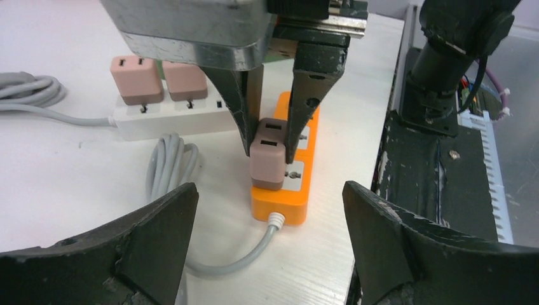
> If paint floods the photo upward from the bottom, does the orange socket strip at column 285, row 201 stay clear of it longer than the plug at column 133, row 69?
(A) yes (B) no
(B)
> Suppose a straight sweep across the picture passes the orange socket strip at column 285, row 201 and then the plug at column 133, row 69. Does it end on the left or right side?
(A) left (B) right
(A)
> Once the picture is given a quarter turn to the right, is the plug at column 133, row 69 positioned lower or higher than the orange socket strip at column 285, row 201?
(A) higher (B) lower
(A)
